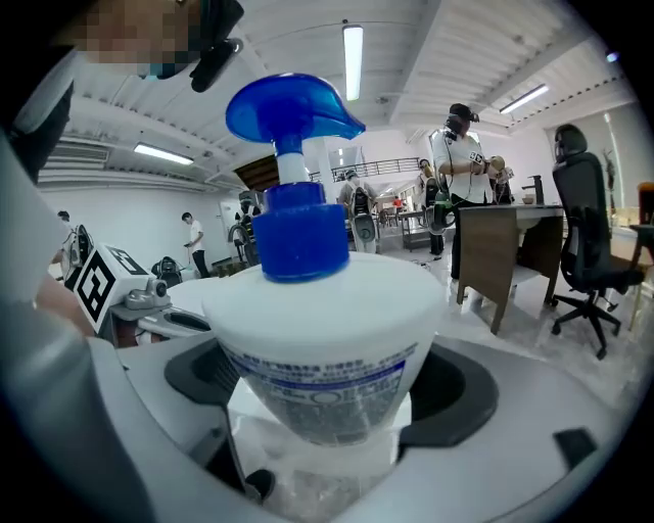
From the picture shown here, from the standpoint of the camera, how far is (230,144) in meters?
2.483

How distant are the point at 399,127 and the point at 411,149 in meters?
6.282

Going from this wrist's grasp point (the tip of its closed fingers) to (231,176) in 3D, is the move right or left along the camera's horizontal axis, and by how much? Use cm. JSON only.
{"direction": "left", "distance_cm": 247.9}

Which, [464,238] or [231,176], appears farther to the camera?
[231,176]

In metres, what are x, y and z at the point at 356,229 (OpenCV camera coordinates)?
(0.509, -0.412, 2.371)

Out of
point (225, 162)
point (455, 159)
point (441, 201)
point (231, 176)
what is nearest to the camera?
point (455, 159)

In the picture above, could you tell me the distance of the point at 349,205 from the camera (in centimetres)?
236.7

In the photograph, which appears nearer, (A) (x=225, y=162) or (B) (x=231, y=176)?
(A) (x=225, y=162)

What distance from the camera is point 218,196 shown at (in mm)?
4250

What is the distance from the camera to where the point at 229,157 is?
2.805 metres

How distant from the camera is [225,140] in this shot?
228.8 centimetres

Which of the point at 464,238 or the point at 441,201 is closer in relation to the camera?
the point at 464,238

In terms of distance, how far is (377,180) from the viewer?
25.131 feet

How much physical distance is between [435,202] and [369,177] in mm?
7548

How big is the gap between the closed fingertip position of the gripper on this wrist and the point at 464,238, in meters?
1.249

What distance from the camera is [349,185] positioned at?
7.482 ft

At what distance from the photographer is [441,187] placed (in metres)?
1.150

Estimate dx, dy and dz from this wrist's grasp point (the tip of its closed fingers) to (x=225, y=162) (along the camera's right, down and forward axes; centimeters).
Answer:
(-229.3, -222.3, 281.9)

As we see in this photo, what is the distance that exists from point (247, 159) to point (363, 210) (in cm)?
280.4

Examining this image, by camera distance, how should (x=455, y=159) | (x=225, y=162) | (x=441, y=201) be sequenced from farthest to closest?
(x=225, y=162)
(x=441, y=201)
(x=455, y=159)

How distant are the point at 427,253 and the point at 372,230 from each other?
43.93 inches

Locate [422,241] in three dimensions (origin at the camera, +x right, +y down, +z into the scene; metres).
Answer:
(1.978, -0.279, 2.769)

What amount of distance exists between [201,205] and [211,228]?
0.713 m

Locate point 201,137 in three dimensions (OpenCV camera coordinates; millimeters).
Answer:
(-2190, -2127, 1911)

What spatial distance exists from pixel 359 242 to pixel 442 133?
183.6 cm

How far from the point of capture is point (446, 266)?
174.3 cm
